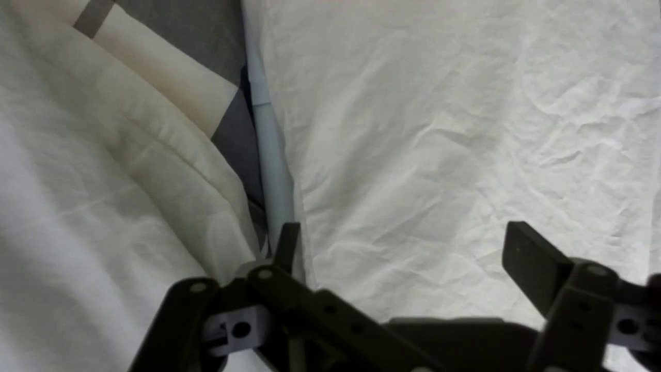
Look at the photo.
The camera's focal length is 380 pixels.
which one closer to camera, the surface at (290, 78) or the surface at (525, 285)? The surface at (525, 285).
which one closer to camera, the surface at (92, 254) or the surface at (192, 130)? The surface at (92, 254).
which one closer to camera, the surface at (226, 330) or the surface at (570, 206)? The surface at (226, 330).
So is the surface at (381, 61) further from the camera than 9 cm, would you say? Yes.
